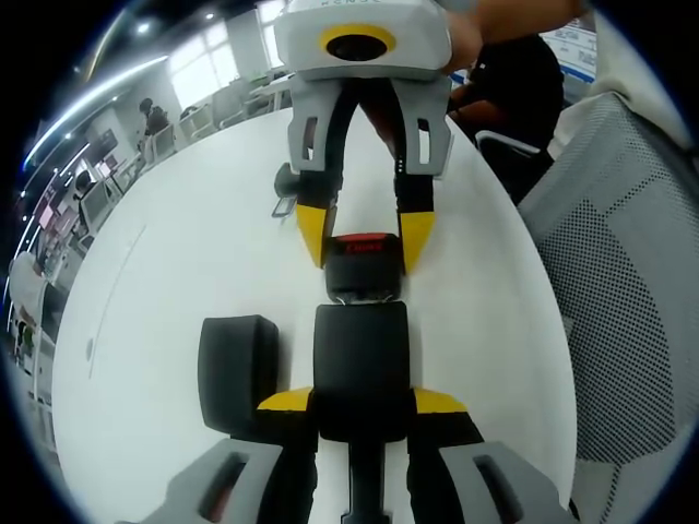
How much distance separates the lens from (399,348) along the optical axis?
104mm

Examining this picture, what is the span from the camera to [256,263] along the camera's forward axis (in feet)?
0.604

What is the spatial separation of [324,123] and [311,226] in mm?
69

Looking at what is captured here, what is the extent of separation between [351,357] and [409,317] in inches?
2.33

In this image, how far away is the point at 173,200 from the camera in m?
0.293

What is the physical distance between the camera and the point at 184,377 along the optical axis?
0.133 metres

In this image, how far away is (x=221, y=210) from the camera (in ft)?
0.782

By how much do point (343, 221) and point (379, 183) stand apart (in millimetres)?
65

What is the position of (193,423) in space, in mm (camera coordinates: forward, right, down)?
(114, -123, 106)

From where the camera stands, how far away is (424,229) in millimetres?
137

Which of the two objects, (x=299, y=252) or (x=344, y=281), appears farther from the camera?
(x=299, y=252)

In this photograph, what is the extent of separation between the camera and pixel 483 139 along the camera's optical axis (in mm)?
546

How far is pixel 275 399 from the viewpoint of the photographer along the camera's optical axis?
0.290 ft

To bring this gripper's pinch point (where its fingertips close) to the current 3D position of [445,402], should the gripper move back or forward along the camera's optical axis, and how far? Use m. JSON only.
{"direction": "back", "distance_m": 0.029}

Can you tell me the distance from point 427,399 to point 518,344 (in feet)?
0.286

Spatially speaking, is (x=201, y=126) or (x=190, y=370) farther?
(x=201, y=126)

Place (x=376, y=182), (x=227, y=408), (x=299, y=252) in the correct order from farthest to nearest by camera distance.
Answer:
(x=376, y=182) > (x=299, y=252) > (x=227, y=408)

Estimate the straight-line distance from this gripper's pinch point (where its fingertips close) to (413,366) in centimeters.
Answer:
3.3

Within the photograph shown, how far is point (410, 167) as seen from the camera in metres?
0.120

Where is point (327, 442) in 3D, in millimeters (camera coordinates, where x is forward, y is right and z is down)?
(110, -19, 94)

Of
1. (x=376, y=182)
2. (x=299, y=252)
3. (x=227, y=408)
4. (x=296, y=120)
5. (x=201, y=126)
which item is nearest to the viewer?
(x=227, y=408)

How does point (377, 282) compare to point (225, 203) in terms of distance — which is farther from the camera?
point (225, 203)

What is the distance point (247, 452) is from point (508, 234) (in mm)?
234

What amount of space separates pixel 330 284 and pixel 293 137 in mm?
99

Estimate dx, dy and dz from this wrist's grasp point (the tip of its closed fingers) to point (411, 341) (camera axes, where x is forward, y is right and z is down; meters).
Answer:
(0.024, 0.028, -0.020)

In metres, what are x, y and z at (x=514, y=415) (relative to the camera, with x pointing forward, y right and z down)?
(0.103, 0.097, 0.085)

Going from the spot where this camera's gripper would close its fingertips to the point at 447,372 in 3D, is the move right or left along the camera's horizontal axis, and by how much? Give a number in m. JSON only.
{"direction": "right", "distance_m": 0.049}
